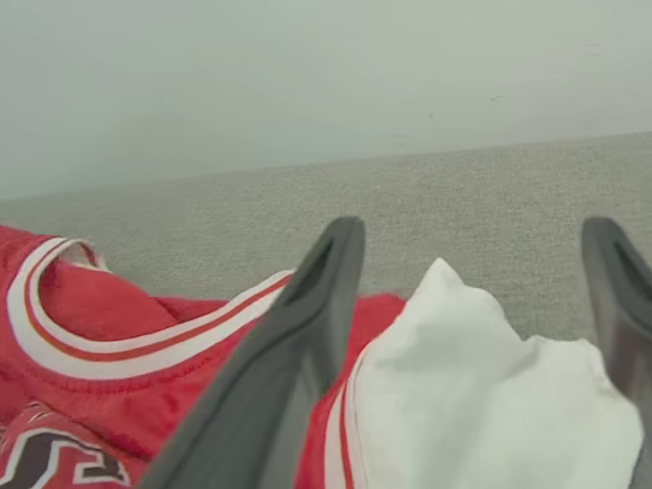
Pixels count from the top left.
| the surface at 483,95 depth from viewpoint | 52 centimetres. |
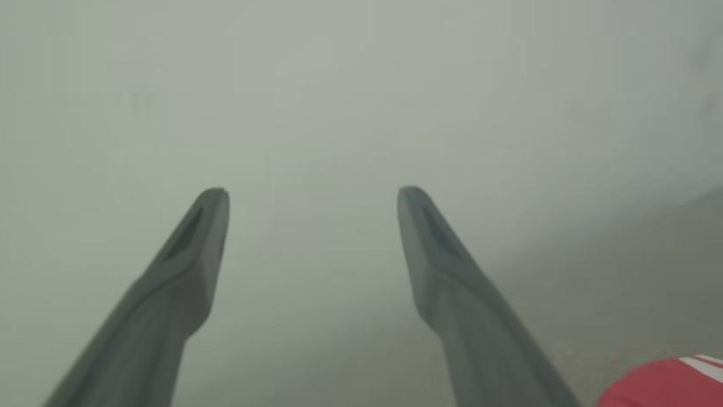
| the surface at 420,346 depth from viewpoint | 38 centimetres. |
